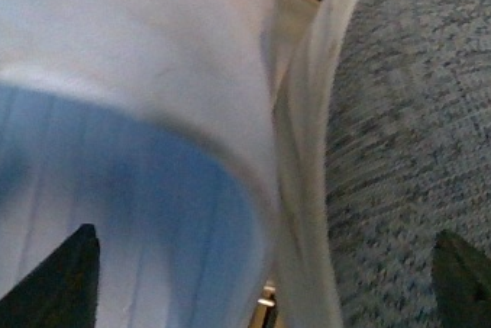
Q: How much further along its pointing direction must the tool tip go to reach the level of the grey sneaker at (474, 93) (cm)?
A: Roughly 3.2 cm.
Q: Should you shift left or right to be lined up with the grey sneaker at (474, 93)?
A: Should be right.
